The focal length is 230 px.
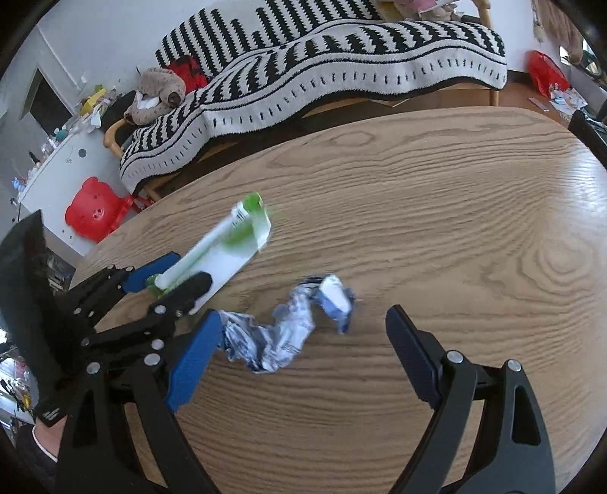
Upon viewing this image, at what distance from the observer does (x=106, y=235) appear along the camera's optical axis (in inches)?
36.41

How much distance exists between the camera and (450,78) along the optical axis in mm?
447

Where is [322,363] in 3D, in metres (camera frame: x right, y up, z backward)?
(0.011, -0.066, -0.122)

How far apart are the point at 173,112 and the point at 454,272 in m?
0.996

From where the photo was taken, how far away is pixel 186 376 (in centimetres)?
6.8

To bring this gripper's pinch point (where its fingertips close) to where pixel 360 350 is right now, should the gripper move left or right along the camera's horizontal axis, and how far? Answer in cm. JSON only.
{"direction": "right", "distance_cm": 3.0}

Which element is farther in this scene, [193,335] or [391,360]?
[391,360]

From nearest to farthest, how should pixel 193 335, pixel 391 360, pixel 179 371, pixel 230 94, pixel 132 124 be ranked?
pixel 179 371 < pixel 193 335 < pixel 391 360 < pixel 230 94 < pixel 132 124

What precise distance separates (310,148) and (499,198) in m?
0.192

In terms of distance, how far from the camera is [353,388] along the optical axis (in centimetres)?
10.9

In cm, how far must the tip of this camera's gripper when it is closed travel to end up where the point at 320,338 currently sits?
1.9

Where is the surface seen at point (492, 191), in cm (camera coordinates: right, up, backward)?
(14.4, 4.4, -13.1)

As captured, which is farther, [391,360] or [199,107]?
[199,107]

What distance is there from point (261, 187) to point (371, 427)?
0.224 m

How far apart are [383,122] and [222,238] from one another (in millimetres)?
203

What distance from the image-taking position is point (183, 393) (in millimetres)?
62

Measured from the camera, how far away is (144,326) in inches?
4.16

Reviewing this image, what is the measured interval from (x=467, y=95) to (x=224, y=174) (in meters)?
0.775

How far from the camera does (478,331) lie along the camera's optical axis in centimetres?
9.6

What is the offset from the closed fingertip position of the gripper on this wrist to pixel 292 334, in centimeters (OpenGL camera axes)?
(-0.7, -0.6, 2.0)

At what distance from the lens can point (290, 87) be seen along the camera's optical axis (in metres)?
0.560

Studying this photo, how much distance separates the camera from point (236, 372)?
0.448 ft

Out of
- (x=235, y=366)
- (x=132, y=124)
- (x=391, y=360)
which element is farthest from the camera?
(x=132, y=124)

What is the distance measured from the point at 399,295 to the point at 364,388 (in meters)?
0.057

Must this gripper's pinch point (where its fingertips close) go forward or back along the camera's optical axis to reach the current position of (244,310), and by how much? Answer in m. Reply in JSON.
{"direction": "forward", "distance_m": 0.031}

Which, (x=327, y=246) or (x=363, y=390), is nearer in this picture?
(x=363, y=390)

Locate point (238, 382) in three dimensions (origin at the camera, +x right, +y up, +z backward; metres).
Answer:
(-0.044, -0.089, -0.133)
